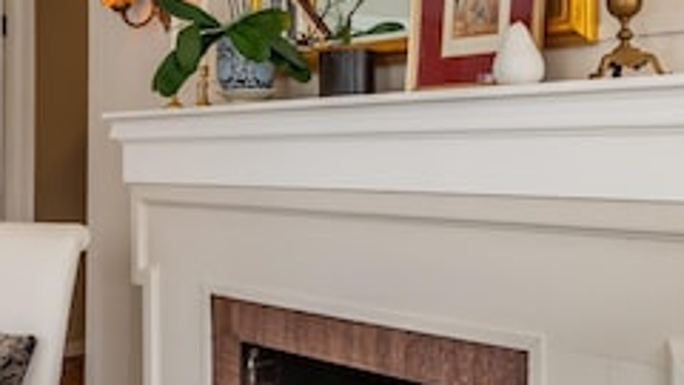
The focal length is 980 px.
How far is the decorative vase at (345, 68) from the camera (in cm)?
242.2
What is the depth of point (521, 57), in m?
1.976
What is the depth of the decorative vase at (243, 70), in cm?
273.4
